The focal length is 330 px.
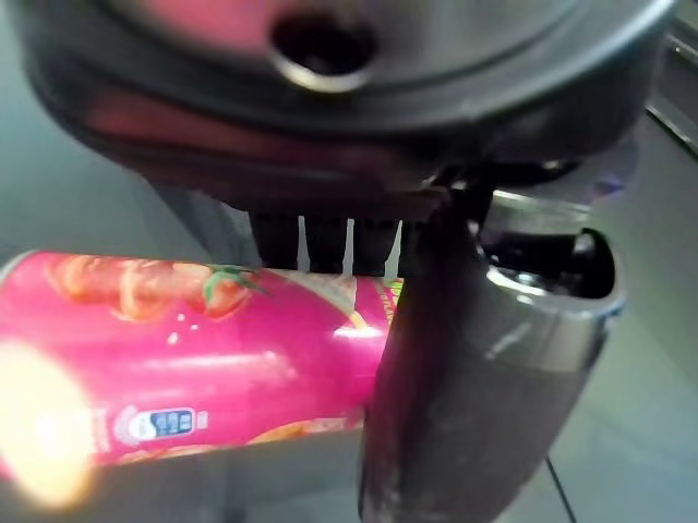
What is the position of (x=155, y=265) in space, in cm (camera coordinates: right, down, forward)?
(-6.4, -0.3, 10.2)

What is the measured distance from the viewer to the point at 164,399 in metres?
0.09

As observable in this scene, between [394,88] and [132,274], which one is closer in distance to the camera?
[394,88]

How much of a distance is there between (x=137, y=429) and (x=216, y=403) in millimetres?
22

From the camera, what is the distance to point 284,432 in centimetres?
10.6

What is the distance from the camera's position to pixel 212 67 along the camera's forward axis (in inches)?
1.78

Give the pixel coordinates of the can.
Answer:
(219, 361)

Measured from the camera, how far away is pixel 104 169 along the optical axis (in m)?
0.18

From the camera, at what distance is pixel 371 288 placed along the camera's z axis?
124mm

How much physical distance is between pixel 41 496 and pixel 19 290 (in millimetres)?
58

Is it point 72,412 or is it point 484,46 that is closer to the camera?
point 484,46

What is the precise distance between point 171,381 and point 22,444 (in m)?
0.04

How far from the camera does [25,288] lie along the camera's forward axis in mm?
89

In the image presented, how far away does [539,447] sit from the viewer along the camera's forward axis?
68 millimetres

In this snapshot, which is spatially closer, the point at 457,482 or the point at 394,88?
the point at 394,88

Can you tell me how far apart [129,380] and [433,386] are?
83 millimetres

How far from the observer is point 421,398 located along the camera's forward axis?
67 millimetres

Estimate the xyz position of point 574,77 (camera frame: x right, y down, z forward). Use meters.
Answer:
(0.028, -0.026, 0.043)
